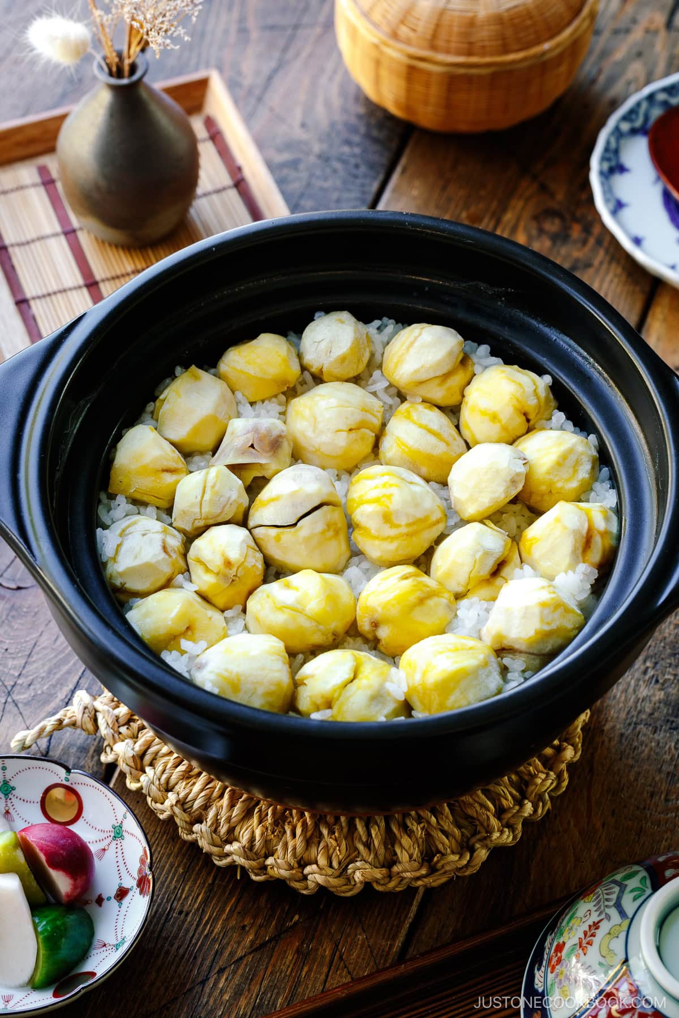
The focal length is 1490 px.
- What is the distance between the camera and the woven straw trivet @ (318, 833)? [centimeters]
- 57.9 cm.
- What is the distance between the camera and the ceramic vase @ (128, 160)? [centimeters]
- 72.7 cm.
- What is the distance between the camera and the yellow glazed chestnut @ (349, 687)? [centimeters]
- 53.6 cm.
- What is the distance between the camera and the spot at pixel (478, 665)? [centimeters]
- 53.3 cm.
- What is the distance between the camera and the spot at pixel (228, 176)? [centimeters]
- 80.8 cm.
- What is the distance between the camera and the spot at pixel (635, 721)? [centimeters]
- 63.0 cm.
